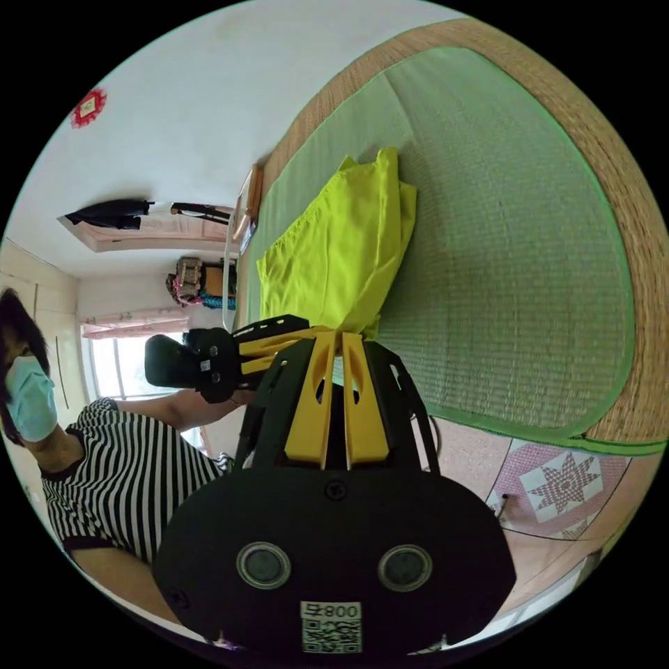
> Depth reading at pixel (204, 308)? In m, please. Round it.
2.37
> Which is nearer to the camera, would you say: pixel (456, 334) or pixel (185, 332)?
pixel (456, 334)
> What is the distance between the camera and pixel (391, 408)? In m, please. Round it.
0.07
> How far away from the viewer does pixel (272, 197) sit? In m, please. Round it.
0.56
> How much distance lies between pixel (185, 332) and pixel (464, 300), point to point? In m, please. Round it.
3.03
